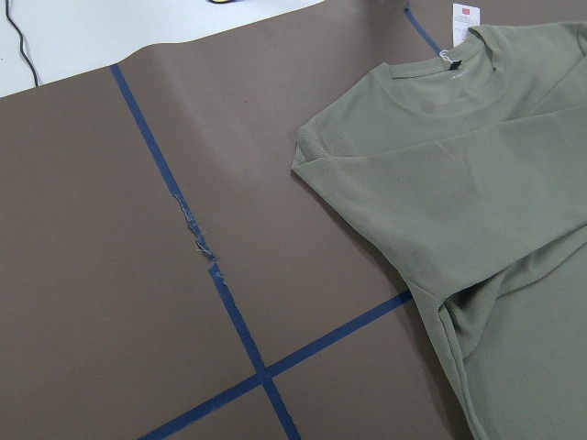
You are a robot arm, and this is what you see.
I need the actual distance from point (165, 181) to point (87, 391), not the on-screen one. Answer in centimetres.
21.2 centimetres
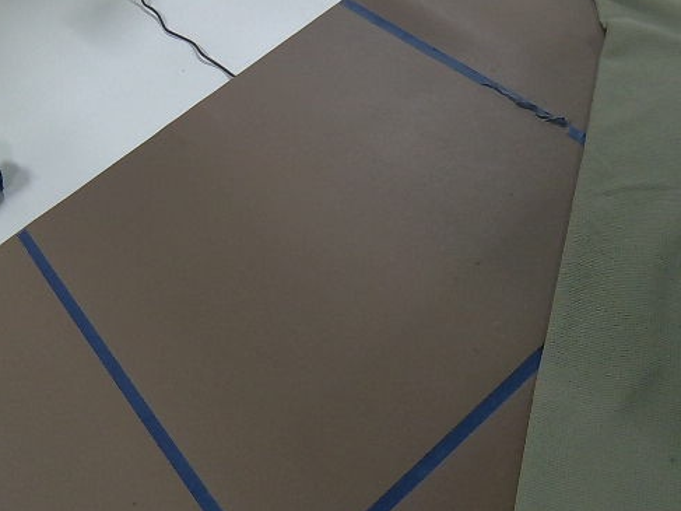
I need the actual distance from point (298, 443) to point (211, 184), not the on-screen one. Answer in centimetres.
25.2 centimetres
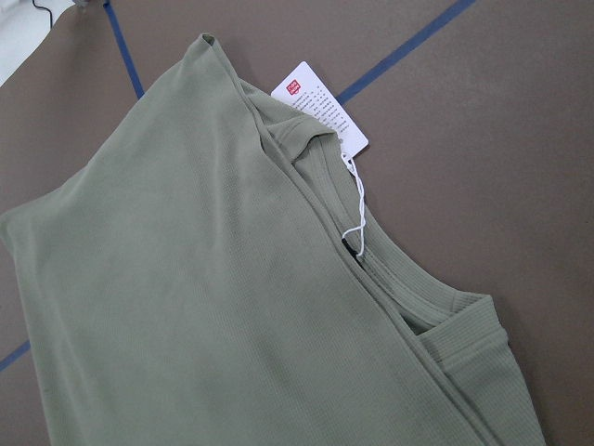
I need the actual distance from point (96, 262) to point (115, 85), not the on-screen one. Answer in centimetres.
20.7 centimetres
